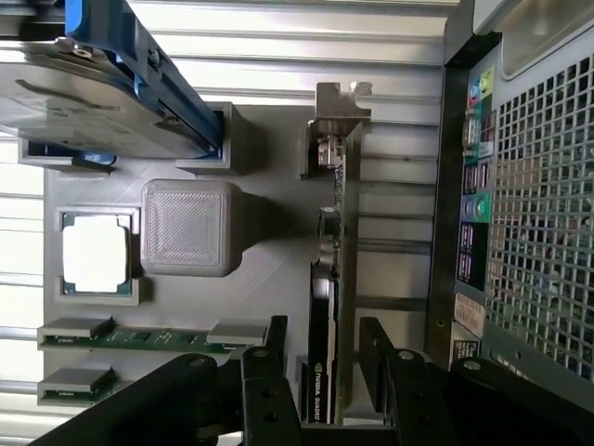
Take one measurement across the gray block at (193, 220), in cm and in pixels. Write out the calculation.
True size ~ 2.9 cm
Edge pixels: (193, 179), (193, 276)
Size in pixels = 276 - 179 = 97 px
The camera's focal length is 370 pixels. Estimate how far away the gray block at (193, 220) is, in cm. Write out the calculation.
Depth = focal length * true size / size in pixels = 370 * 2.9 / 97 = 11.1 cm
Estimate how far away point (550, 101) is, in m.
0.15
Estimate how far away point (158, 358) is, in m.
0.25
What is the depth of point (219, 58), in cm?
25.4
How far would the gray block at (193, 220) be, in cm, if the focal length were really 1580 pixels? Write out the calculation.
Depth = focal length * true size / size in pixels = 1580 * 2.9 / 97 = 47.2 cm
